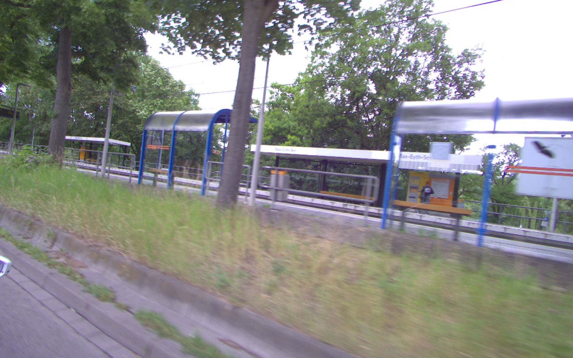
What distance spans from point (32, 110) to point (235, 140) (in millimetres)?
53261

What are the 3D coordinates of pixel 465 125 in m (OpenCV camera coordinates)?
(2.85, -0.95, 4.72)

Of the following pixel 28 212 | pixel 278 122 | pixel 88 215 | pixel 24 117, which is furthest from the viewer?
pixel 24 117

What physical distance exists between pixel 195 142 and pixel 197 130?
99.2 ft

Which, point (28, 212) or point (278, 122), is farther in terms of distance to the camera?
point (278, 122)

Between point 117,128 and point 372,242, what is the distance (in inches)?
1433

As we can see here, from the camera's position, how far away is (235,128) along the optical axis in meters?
5.41

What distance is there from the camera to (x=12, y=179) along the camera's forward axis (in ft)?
19.5

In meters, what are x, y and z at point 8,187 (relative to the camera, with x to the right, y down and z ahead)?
(-5.66, 0.01, 5.96)

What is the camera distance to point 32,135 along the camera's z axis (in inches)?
1756

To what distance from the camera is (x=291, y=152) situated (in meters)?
17.3

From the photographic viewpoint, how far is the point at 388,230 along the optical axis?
515 cm

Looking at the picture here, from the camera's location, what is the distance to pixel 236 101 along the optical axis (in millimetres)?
5436

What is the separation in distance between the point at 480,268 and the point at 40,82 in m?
17.5

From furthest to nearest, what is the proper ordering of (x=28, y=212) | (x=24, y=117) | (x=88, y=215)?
1. (x=24, y=117)
2. (x=28, y=212)
3. (x=88, y=215)

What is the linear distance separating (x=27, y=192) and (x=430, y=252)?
7.26 metres

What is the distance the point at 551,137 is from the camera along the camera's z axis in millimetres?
4232

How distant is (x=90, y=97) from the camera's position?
106 feet

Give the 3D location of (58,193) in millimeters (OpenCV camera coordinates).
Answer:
(-4081, 106, 5240)

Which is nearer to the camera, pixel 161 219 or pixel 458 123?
pixel 161 219

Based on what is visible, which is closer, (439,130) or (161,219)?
(161,219)

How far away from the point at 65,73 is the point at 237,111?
25.9 ft

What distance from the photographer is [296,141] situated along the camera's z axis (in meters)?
24.2
